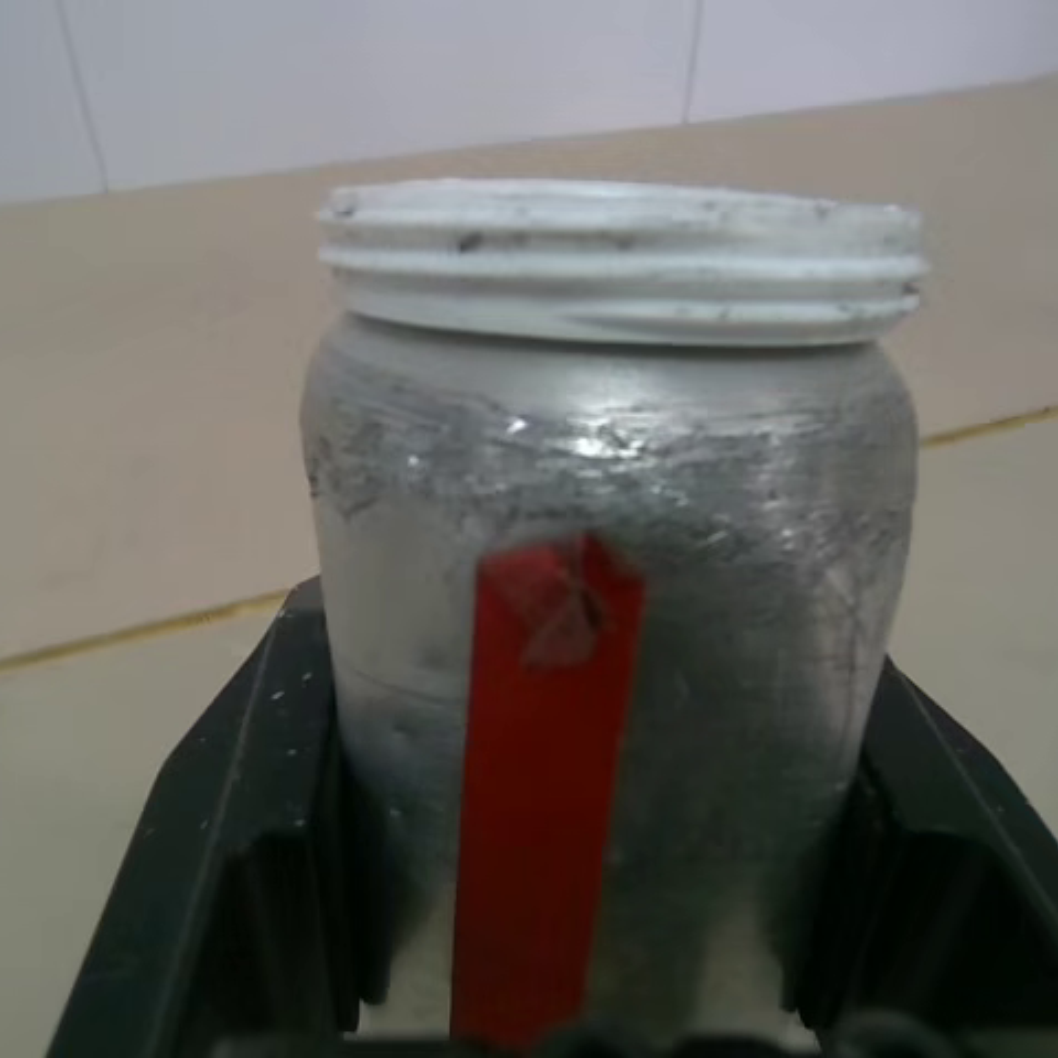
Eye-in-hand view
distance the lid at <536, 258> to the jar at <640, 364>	1 cm
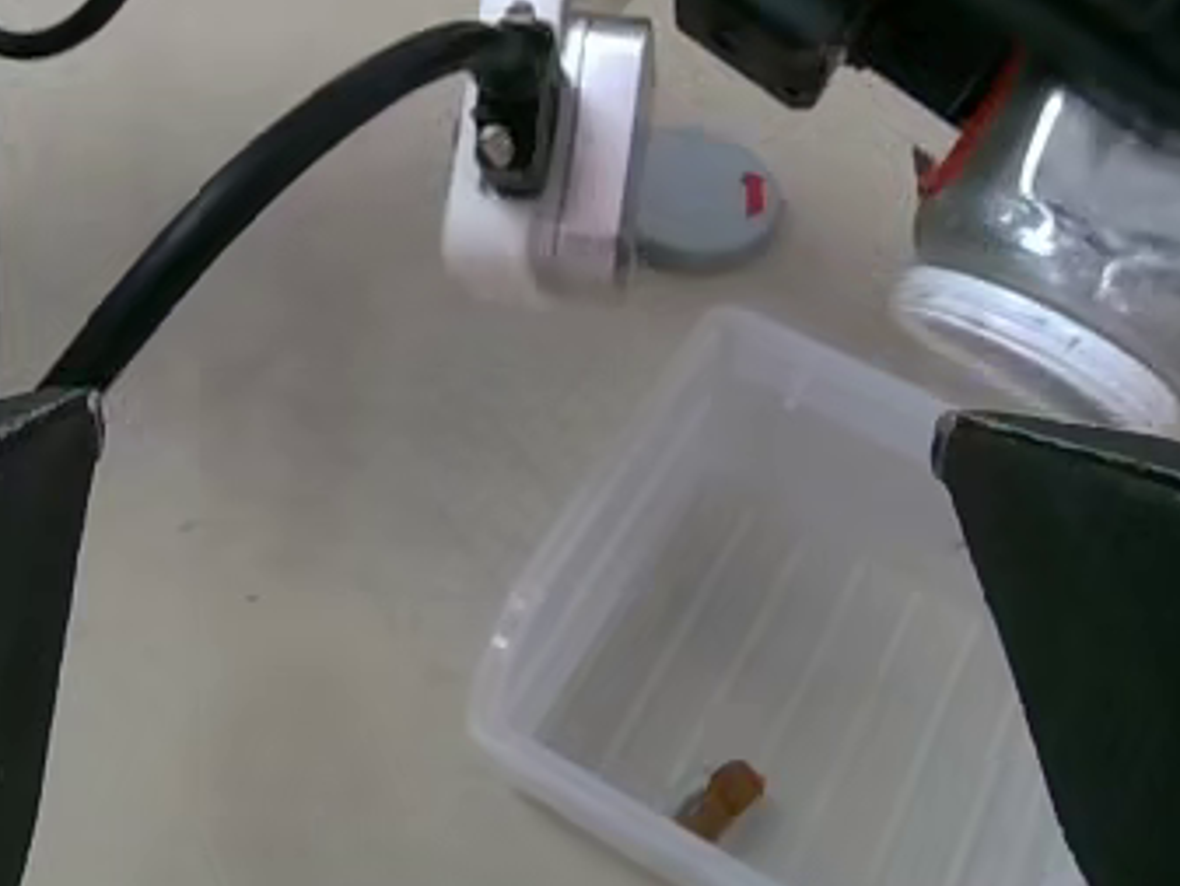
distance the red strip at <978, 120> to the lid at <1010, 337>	3 cm
